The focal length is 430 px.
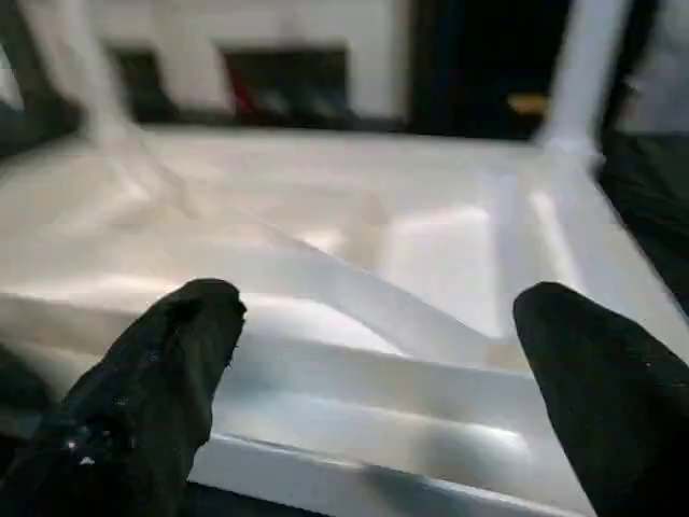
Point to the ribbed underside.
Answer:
[355,260]

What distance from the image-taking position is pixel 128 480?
2.23 inches

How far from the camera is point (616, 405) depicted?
66 millimetres

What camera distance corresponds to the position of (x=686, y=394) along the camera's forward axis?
0.191ft

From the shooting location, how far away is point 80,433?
0.054 meters
